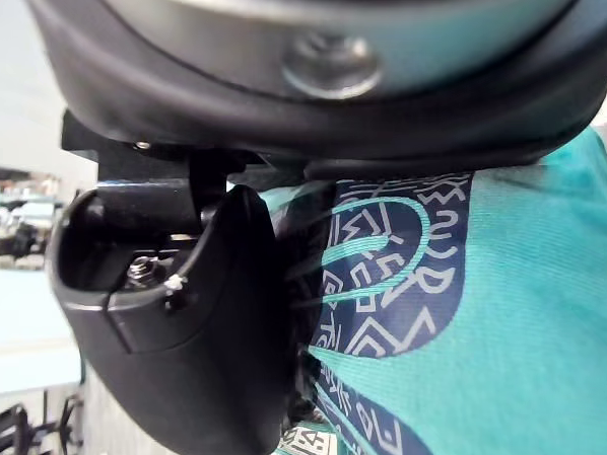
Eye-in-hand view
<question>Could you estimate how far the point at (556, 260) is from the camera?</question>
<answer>In this image, the depth of the point at (556, 260) is roughly 2.2 in.</answer>
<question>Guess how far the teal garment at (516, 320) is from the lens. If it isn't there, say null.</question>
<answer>Seen from the camera, the teal garment at (516, 320) lies at a depth of 2.1 in.</answer>
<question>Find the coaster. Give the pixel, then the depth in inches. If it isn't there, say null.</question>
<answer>null</answer>
